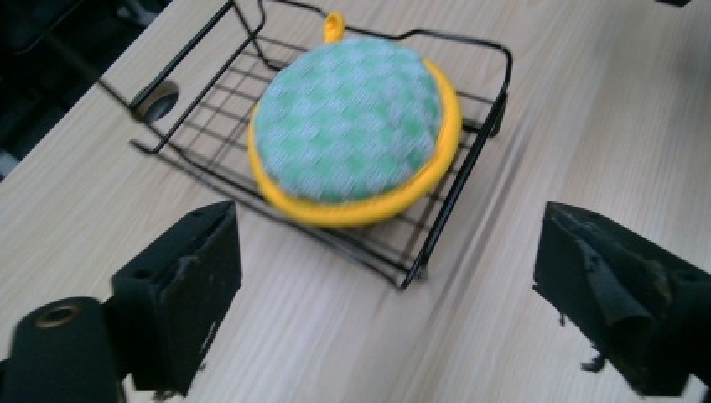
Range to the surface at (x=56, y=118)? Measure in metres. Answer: 1.330m
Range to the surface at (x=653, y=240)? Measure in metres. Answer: 0.191m
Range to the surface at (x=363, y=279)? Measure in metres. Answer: 0.214m
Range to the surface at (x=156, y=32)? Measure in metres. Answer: 0.365m
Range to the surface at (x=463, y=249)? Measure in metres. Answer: 0.209m
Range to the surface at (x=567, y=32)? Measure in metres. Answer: 0.261m
